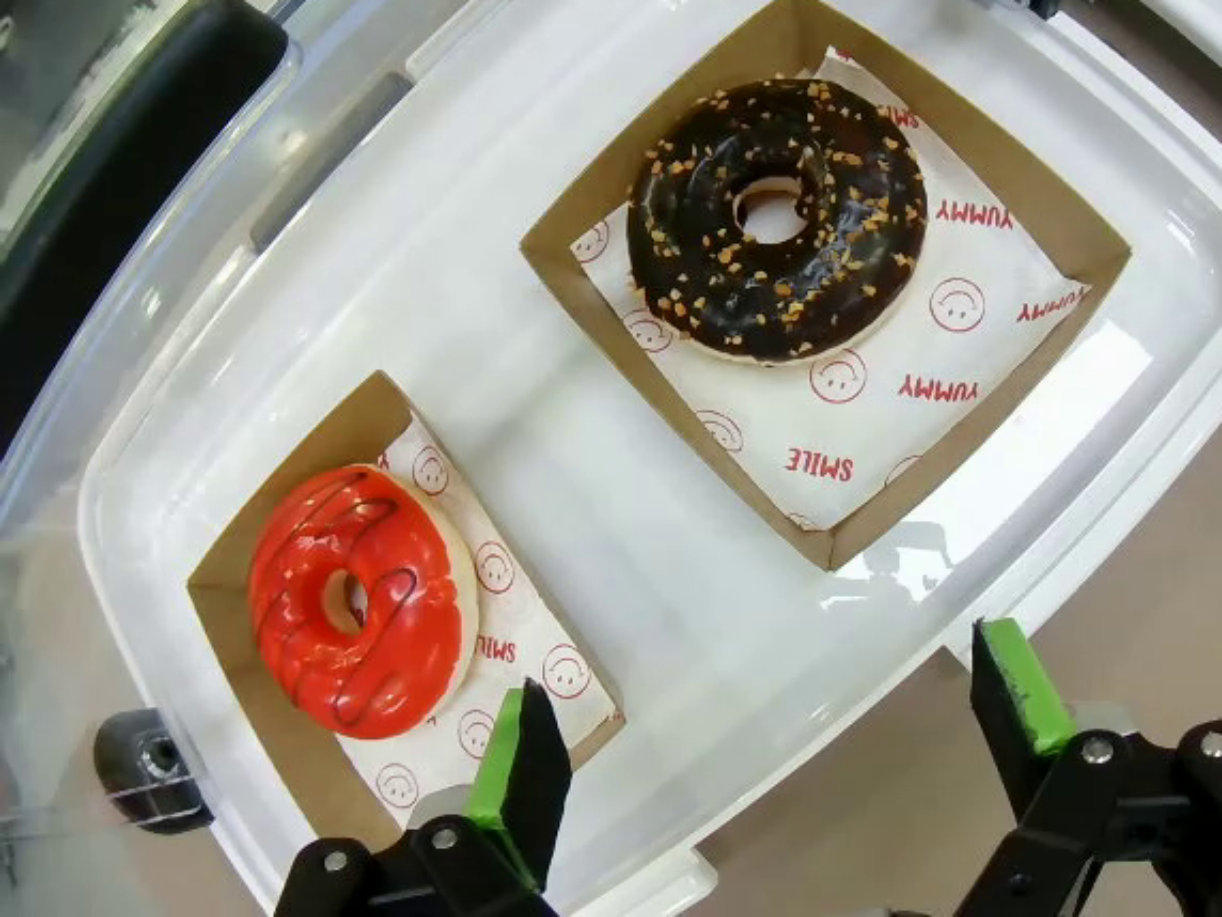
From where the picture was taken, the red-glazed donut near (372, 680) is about 9in away.
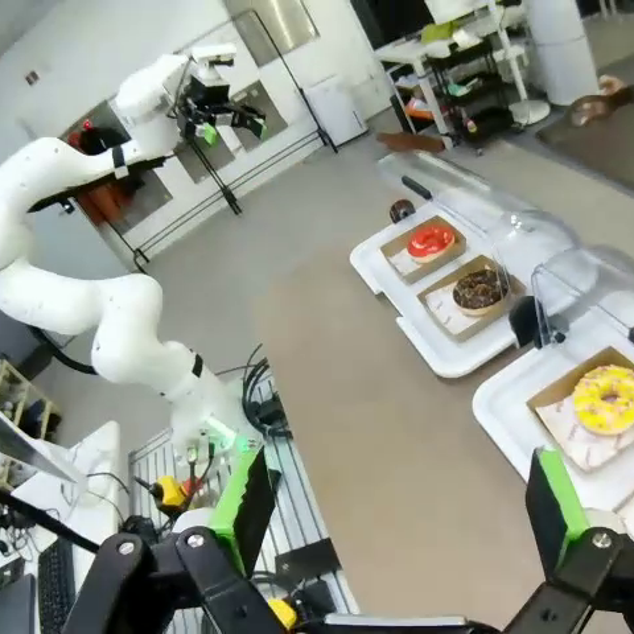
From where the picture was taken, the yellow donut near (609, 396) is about 22in away.
